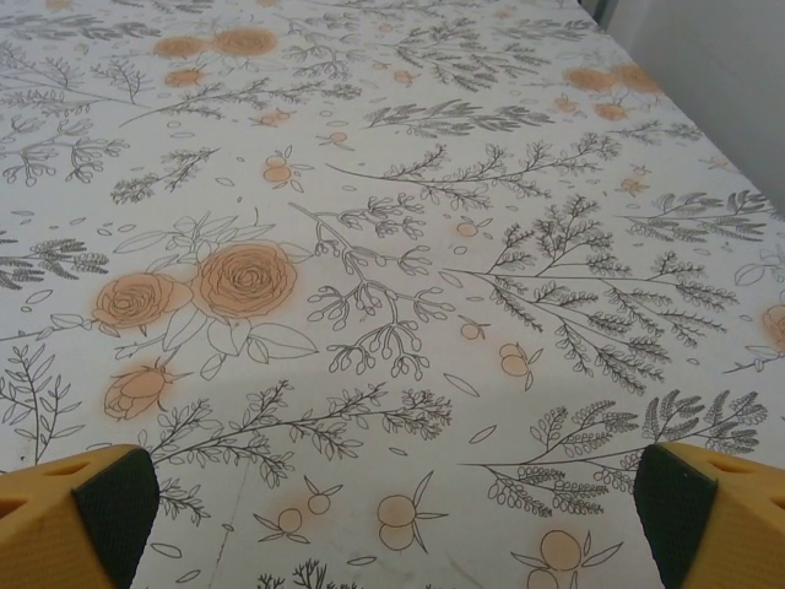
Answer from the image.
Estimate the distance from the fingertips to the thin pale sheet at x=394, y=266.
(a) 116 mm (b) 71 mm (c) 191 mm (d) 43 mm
a
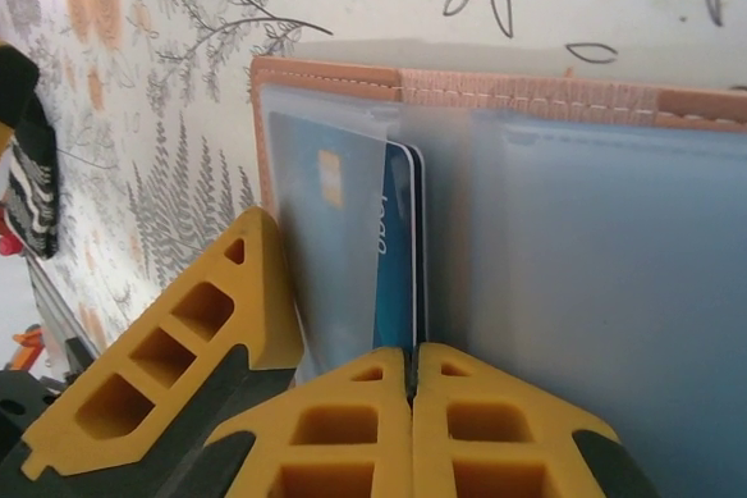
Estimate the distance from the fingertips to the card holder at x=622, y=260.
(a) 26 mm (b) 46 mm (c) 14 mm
b
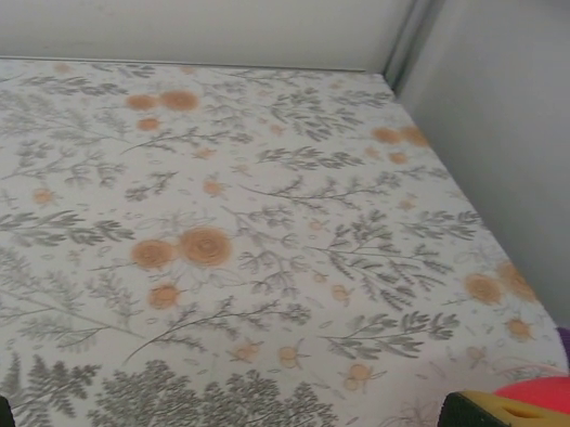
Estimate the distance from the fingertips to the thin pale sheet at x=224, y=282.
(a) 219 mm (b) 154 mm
a
